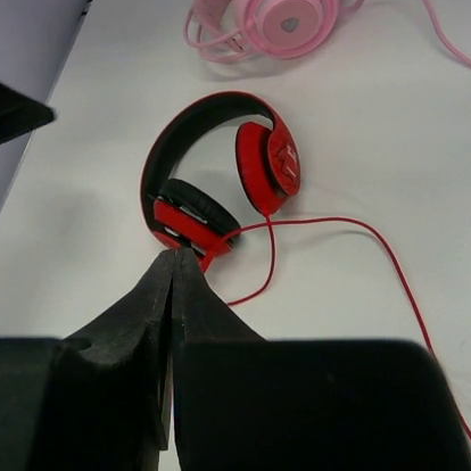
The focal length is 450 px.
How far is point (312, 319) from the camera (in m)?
0.378
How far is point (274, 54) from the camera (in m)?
0.472
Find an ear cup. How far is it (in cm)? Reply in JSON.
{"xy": [253, 135], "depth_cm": 38.6}
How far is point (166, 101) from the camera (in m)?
0.592
